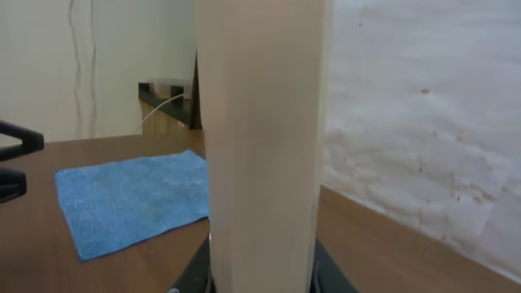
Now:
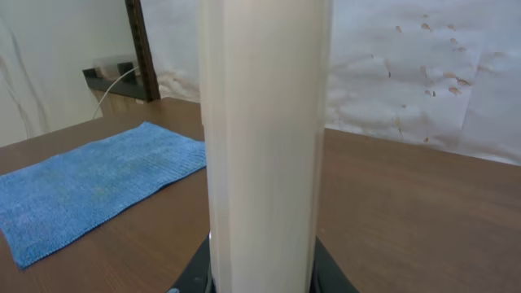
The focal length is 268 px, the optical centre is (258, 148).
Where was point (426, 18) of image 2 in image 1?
[461, 133]
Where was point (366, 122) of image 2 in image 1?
[390, 205]
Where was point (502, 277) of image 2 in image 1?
out of view
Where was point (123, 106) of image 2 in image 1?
[165, 123]
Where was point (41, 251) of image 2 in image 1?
[97, 250]
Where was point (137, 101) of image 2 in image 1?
[178, 123]
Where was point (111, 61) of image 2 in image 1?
[166, 82]
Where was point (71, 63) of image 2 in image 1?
[131, 76]
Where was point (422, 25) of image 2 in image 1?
[457, 138]
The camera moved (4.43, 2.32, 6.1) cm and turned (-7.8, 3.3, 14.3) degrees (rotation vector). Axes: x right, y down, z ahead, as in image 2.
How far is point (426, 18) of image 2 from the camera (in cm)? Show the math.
Same point in image 1: (461, 133)
Lens distortion: small
Without the rotation = (461, 133) rotated by (7.8, -3.3, -14.3) degrees = (429, 50)
Disparity in y = 50 - 18 = 32 px
Pixels from centre = 50 - 148 = -98 px
Depth = (focal length * move down - pixels from centre * move ahead) / disparity = (268 * 2.32 - (-98) * 6.1) / 32 = (621.76 - (-597.8)) / 32 = 1219.56 / 32 = 38.1 cm
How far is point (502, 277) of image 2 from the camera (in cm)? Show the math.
Same point in image 1: out of view, so can't triangulate
Depth: about 22.4 cm
